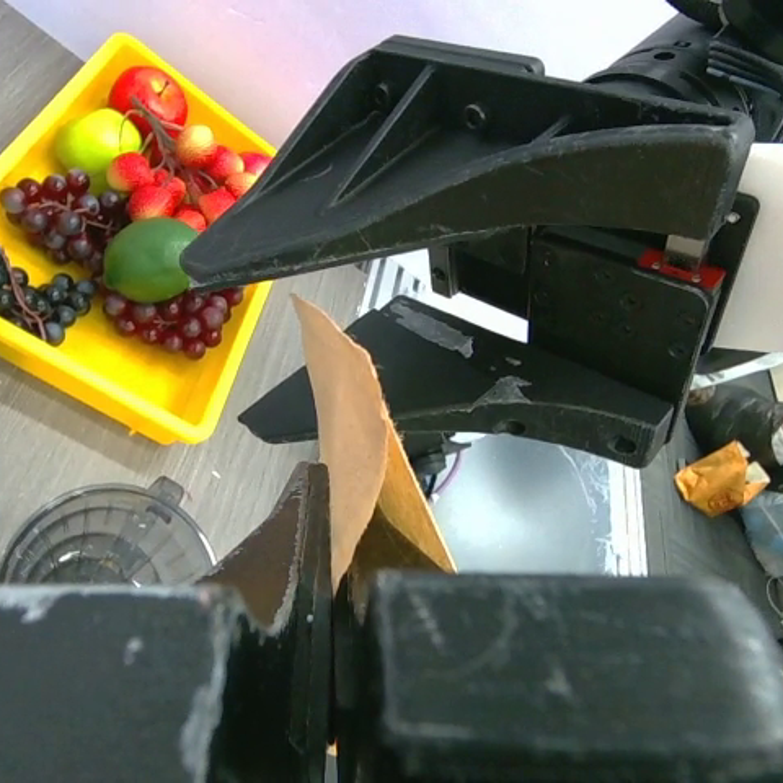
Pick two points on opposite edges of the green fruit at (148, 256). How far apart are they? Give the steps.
True size ≈ 6.9 cm
Endpoints: (141, 302), (155, 219)
Apparent size = √((155 − 141)² + (302 − 219)²) = 84 px
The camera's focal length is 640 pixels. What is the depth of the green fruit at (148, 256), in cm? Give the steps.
Depth = focal length × true size / apparent size = 640 × 6.9 / 84 = 52.6 cm
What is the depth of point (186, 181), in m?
0.596
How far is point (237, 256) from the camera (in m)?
0.149
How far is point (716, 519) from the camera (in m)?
3.039
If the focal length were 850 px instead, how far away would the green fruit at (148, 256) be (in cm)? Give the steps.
Depth = focal length × true size / apparent size = 850 × 6.9 / 84 = 69.8 cm
